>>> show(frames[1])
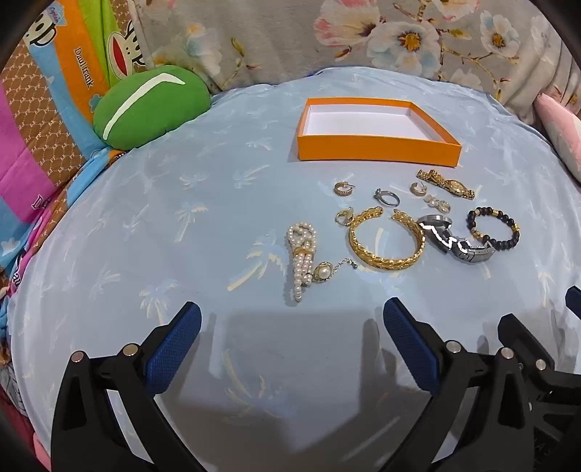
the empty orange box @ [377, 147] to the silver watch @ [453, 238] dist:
138 millimetres
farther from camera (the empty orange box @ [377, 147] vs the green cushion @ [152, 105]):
the green cushion
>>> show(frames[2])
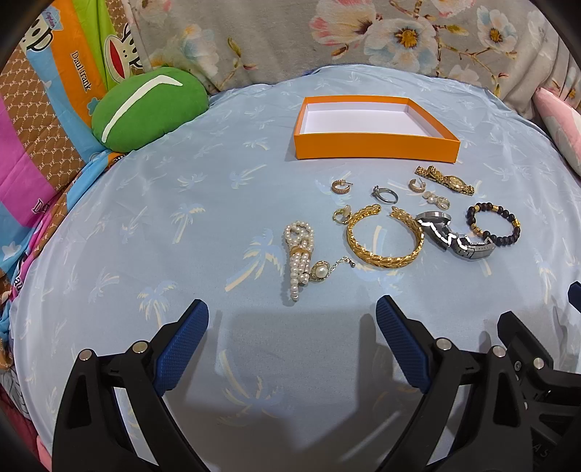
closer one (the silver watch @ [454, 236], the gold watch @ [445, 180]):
the silver watch
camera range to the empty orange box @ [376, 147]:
228 millimetres
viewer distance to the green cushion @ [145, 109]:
428 millimetres
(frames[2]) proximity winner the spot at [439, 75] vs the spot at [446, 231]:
the spot at [446, 231]
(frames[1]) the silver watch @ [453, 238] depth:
140 millimetres
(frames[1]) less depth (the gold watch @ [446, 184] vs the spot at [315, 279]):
the spot at [315, 279]
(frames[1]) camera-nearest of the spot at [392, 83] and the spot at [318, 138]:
the spot at [318, 138]
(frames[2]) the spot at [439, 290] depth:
122 millimetres
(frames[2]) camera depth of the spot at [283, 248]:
168 millimetres
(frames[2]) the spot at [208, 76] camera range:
519 millimetres
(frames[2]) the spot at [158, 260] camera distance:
178 millimetres
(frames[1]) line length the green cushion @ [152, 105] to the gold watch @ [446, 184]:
652 millimetres
